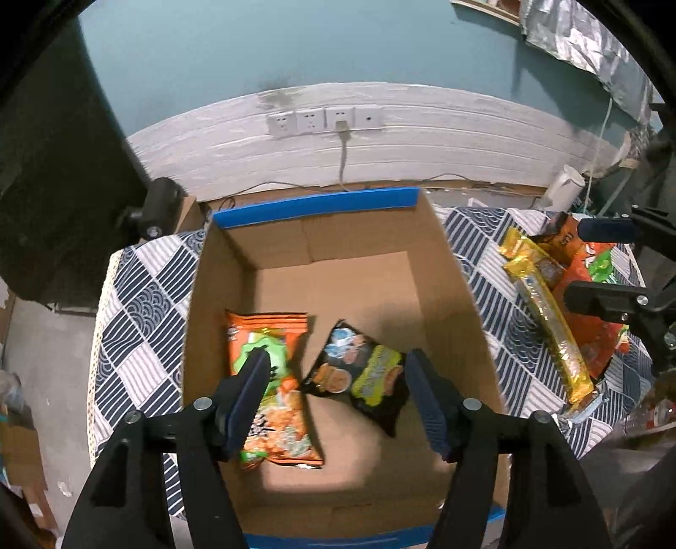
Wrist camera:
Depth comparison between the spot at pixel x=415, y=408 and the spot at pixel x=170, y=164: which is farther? spot at pixel x=170, y=164
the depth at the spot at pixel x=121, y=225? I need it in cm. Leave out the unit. 60.4
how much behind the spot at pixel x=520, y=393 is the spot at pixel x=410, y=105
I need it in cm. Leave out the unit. 38.3
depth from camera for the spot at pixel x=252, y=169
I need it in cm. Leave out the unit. 79.2
